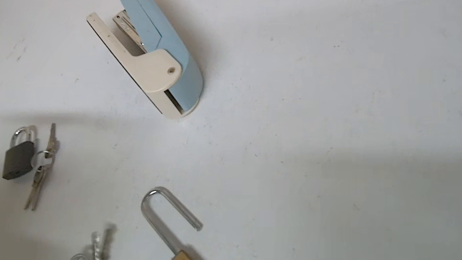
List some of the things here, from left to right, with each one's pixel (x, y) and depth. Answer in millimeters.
- black padlock: [18, 161], 330 mm
- silver key: [48, 155], 329 mm

